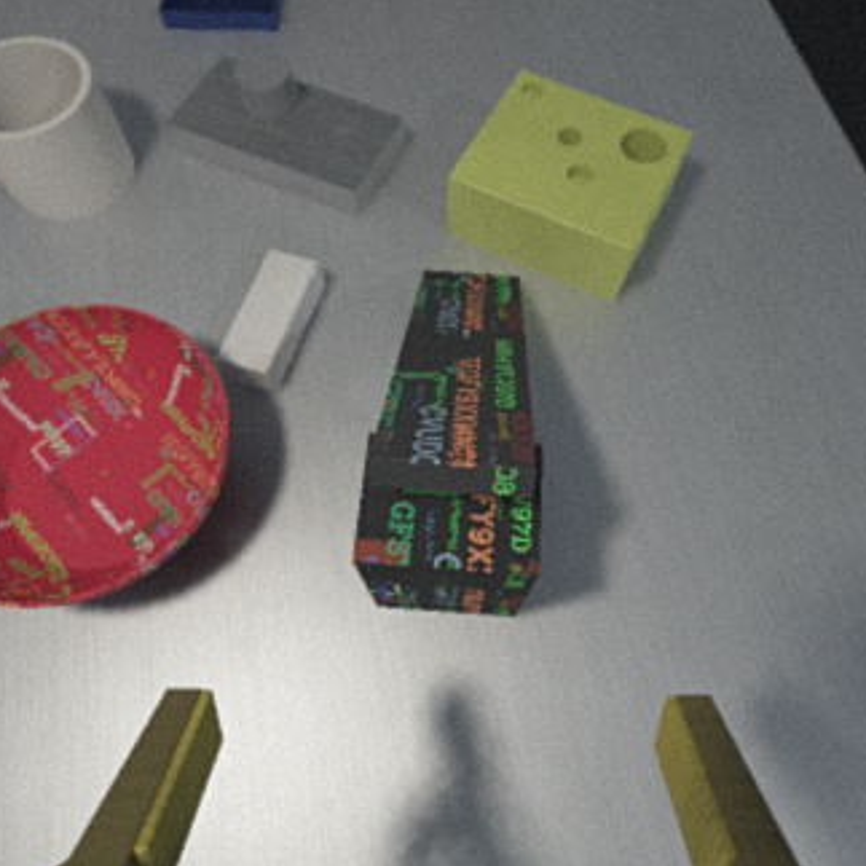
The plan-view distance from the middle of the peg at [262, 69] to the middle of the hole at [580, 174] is 0.16 m.
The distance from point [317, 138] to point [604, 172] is 0.13 m.
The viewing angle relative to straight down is 26°.
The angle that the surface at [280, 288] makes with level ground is 0°.
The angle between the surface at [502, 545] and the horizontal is 0°.
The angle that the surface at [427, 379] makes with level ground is 33°.
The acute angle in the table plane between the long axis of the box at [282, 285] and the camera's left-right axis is 73°.
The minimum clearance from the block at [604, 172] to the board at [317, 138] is 0.04 m.
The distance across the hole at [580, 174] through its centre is 0.01 m.
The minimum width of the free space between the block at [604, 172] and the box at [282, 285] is 0.06 m.
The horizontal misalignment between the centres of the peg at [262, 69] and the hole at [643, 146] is 0.18 m.
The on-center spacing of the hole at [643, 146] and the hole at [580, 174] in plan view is 0.03 m.
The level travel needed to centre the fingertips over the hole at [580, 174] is 0.23 m.
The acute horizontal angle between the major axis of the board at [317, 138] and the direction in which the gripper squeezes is 24°.
